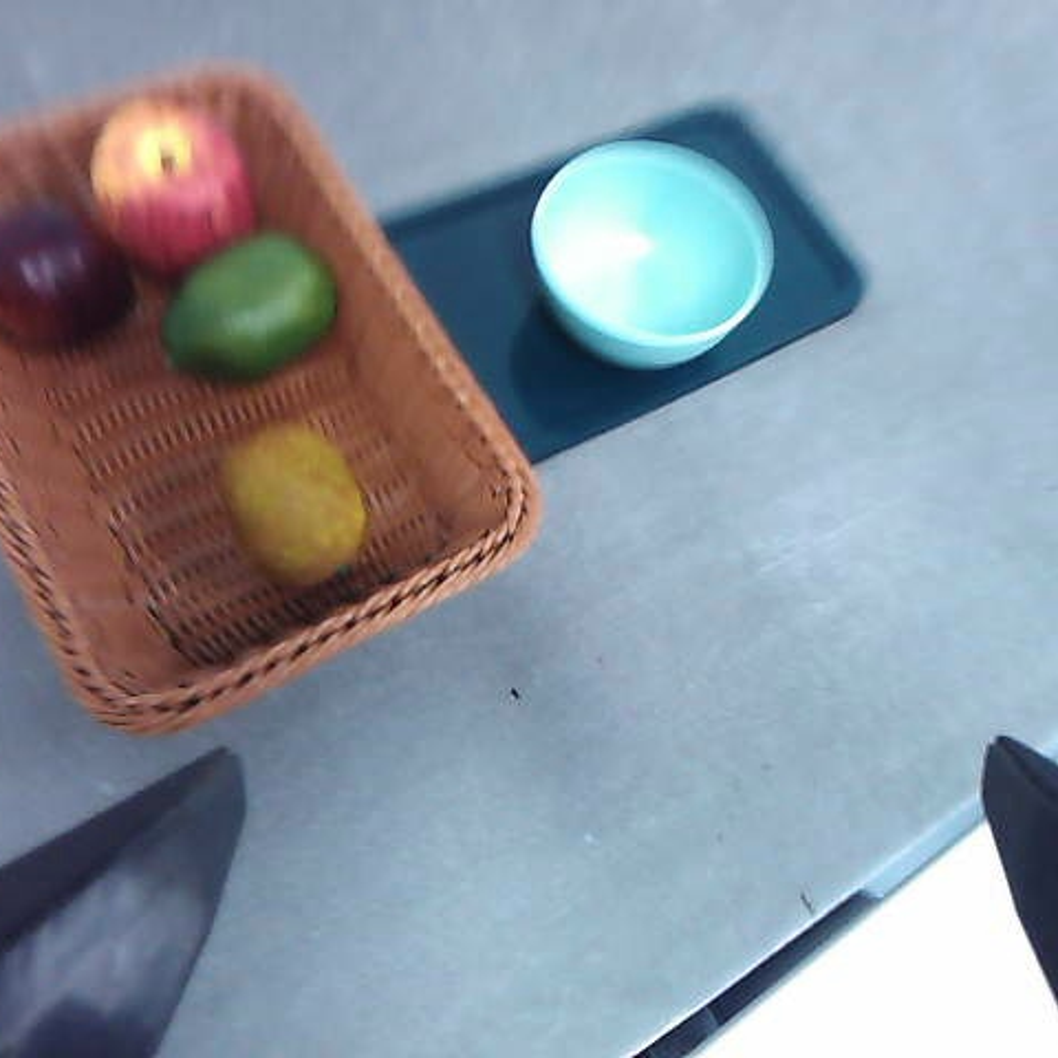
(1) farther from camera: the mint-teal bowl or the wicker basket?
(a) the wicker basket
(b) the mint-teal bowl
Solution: (b) the mint-teal bowl
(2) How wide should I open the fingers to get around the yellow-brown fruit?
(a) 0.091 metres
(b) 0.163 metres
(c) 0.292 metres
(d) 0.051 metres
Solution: (d) 0.051 metres
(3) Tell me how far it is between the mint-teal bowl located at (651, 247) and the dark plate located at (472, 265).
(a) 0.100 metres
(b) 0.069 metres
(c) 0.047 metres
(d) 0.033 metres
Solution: (a) 0.100 metres
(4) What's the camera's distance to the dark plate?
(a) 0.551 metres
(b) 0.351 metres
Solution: (a) 0.551 metres
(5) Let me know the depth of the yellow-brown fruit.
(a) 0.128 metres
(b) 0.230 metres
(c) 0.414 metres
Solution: (c) 0.414 metres
